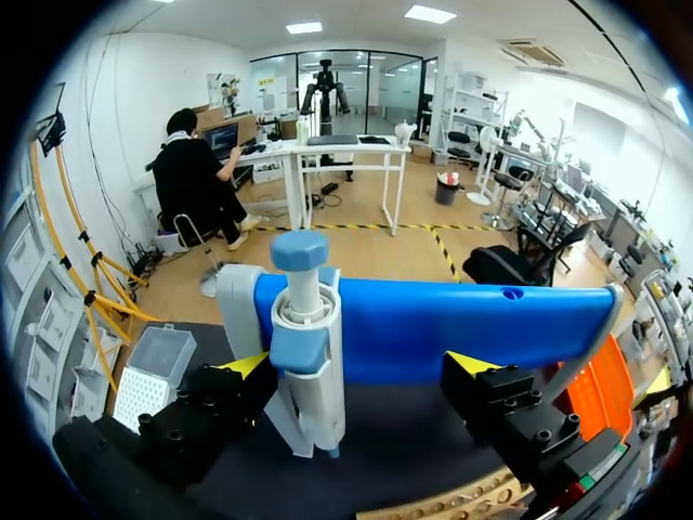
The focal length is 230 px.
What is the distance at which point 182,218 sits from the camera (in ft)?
2.999

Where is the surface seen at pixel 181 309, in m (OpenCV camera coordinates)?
(-1.241, 0.267, 1.260)

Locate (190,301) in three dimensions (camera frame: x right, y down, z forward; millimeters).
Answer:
(-1190, 216, 1313)

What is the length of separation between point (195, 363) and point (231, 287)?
349 mm

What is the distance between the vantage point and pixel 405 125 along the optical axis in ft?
4.170

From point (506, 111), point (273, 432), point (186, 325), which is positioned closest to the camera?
point (273, 432)

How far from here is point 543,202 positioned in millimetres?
1830

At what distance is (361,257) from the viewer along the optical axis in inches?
66.32

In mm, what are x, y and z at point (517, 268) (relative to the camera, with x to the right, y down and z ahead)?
(836, -17, 995)

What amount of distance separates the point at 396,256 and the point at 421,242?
30.1 cm

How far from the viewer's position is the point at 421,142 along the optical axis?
169.19 inches

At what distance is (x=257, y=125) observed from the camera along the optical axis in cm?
274.4

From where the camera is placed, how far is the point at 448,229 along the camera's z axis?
2010mm

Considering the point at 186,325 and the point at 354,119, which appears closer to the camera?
the point at 186,325

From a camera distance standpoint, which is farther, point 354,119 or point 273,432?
point 354,119

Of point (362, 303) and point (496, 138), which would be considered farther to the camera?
point (496, 138)

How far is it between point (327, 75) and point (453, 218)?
7.125 feet

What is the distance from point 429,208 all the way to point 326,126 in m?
1.547

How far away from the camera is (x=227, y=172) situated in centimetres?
112.6

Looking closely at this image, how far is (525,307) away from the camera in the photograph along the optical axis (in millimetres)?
98

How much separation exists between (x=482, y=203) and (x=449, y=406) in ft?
9.169

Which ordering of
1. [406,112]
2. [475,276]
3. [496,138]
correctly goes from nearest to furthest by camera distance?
[475,276], [496,138], [406,112]

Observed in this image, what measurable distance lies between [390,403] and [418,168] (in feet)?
11.727
